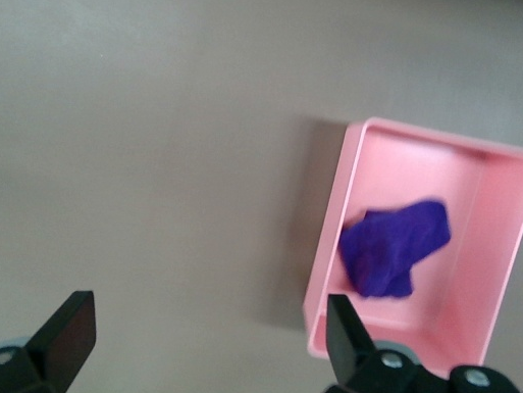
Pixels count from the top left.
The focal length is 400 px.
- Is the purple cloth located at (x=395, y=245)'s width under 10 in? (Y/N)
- Y
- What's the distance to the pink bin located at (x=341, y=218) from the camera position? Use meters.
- 0.511 m or so.
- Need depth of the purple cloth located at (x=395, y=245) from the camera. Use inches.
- It's 22.8 in away.
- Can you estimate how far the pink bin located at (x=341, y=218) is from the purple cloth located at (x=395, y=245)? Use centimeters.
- Approximately 12.8 cm.
